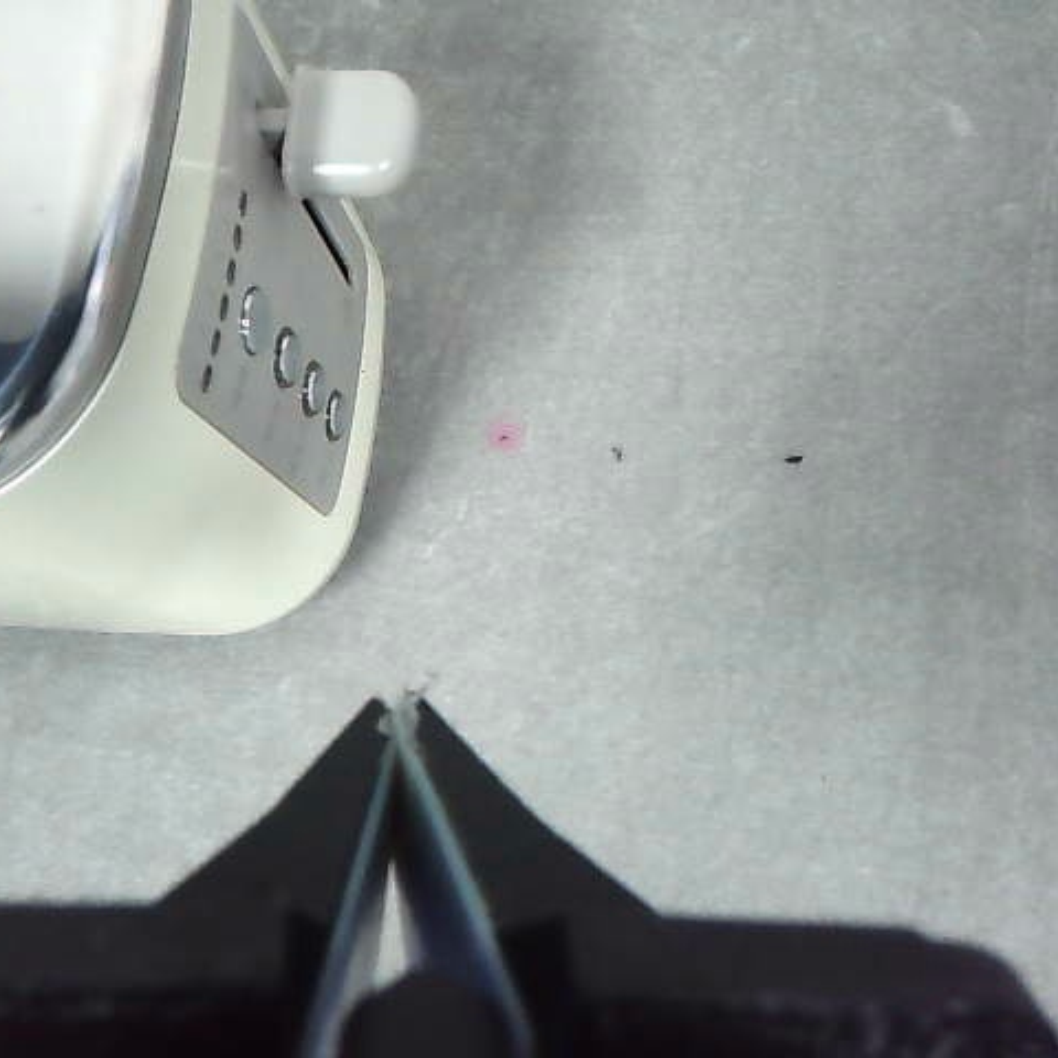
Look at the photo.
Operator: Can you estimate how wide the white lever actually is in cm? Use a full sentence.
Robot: From the image, the width of the white lever is estimated at 3.2cm.
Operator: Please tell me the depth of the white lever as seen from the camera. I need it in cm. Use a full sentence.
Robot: The white lever sits 21.2cm from the camera.
